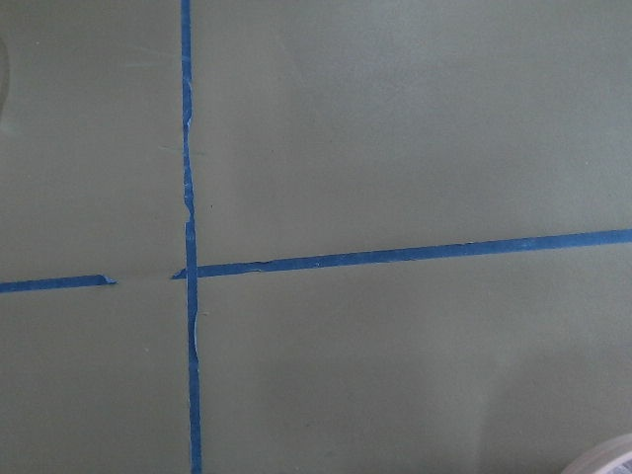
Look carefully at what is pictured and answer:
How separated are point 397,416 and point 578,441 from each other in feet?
0.43

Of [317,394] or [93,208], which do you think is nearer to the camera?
[317,394]

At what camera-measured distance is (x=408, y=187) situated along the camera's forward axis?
38.0cm

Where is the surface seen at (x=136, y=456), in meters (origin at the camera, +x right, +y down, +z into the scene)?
(-0.157, 0.193, 0.396)

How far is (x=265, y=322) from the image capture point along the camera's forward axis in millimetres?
389

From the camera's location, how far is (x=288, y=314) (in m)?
0.39

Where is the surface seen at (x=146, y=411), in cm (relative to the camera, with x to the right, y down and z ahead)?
(-14.9, 15.4, 39.9)

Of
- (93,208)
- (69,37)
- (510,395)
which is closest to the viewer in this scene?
(510,395)

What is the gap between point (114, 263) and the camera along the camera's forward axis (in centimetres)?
42.1

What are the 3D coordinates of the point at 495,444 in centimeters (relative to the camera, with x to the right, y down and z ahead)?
(13.5, 15.9, 34.5)

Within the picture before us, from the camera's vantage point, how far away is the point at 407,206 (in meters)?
0.38

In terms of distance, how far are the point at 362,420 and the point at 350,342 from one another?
0.203ft

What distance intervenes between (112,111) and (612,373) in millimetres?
483

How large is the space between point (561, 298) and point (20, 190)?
499mm

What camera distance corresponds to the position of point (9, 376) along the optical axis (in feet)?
1.41

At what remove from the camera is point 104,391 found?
1.342 ft

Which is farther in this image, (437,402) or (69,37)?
(69,37)

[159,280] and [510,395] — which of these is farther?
[159,280]

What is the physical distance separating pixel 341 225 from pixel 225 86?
6.69 inches

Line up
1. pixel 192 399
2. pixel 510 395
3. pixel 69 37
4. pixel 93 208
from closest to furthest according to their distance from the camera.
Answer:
pixel 510 395
pixel 192 399
pixel 93 208
pixel 69 37

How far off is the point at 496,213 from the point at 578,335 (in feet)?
0.36

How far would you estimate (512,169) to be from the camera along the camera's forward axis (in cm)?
36.6

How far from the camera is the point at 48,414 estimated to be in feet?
1.37
